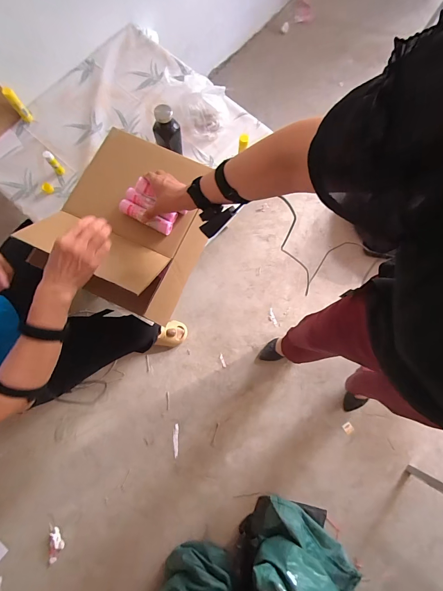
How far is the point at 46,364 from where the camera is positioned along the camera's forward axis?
484mm

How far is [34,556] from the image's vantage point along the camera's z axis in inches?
47.67

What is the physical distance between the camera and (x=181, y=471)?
4.187 feet

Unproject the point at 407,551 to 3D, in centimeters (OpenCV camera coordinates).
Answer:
(79.6, 109.7, 125.0)

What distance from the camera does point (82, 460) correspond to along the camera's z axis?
1279 millimetres

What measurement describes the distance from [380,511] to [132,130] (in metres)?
1.867

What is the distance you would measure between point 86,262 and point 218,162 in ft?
2.299

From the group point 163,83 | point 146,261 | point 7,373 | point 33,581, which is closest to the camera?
point 7,373

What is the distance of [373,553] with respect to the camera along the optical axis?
1.243m

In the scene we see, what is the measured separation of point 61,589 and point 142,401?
30.10 inches

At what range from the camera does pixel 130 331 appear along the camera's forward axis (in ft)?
3.082

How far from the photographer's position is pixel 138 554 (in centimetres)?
118.0

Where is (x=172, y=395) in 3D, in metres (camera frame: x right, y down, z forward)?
(-0.226, 0.462, 1.346)

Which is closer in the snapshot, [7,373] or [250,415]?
[7,373]

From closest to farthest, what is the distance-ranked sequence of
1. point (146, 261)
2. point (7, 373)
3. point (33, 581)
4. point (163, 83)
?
point (7, 373)
point (146, 261)
point (163, 83)
point (33, 581)

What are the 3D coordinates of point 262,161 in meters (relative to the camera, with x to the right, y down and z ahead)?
(0.057, -0.188, 0.409)

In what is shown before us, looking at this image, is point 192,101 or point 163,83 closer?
point 192,101

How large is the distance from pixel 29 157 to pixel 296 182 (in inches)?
39.79

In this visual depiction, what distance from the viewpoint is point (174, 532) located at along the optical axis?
120.9 centimetres

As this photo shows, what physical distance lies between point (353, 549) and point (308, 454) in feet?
1.354

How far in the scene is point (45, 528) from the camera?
123.7 centimetres

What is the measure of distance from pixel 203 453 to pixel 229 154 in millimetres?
1239

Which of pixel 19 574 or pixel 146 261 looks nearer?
pixel 146 261
